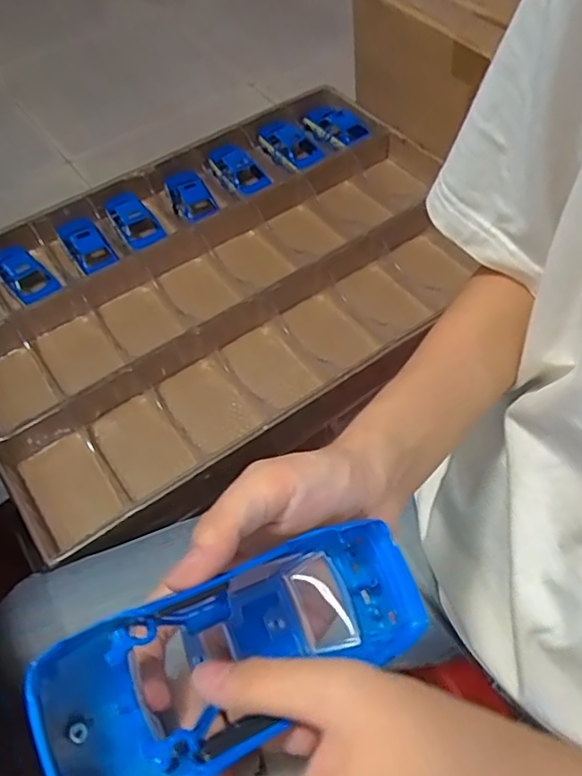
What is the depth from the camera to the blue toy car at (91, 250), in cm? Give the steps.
Edge pixels: (70, 220), (103, 269)
Physical span parallel to the image plane ≈ 7.4 cm
Span in pixels = √((103 - 70)² + (269 - 220)²) = 59 px
Focal length ≈ 610 px
Depth = focal length × physical span / span in pixels = 610 × 7.4 / 59 = 76.5 cm
